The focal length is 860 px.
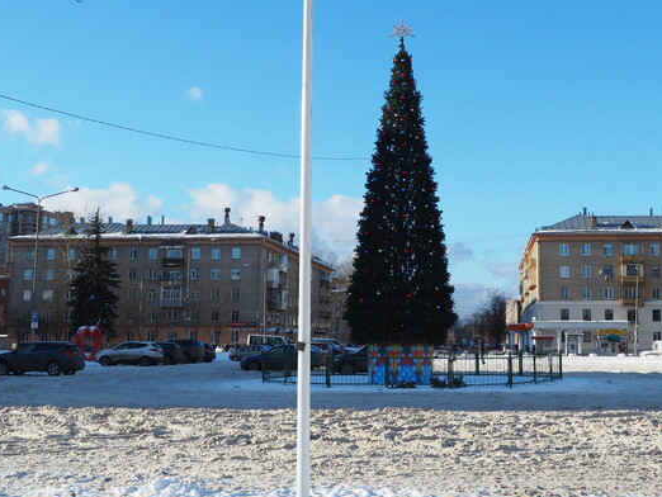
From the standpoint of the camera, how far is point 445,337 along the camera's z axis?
31.2 m

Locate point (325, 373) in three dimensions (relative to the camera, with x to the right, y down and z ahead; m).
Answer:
(-0.18, 4.38, 30.23)

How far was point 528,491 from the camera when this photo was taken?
9918mm

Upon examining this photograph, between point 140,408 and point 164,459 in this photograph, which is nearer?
point 164,459

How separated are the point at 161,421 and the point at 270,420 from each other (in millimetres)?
2258

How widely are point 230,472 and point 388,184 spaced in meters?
18.8

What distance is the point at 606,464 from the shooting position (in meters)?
12.1

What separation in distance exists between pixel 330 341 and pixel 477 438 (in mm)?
41192

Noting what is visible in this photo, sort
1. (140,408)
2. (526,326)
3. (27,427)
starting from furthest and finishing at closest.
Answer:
(526,326) > (140,408) > (27,427)

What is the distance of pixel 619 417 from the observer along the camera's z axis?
17421 mm

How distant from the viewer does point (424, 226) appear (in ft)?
96.5

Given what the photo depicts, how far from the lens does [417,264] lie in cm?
2935

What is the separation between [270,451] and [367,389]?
14405mm

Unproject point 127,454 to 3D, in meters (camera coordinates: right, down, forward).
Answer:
(-3.12, 3.17, 13.52)

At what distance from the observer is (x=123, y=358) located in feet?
161

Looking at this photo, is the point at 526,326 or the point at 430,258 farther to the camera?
the point at 526,326

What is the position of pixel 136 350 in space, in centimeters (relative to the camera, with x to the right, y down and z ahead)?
(-1091, 575, 4942)

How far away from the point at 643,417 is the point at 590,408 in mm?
2635

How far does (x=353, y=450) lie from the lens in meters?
13.6

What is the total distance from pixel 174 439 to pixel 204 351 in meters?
41.1

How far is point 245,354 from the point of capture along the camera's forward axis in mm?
53156

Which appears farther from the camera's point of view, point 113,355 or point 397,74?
point 113,355

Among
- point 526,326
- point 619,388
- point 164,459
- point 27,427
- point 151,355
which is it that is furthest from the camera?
point 526,326
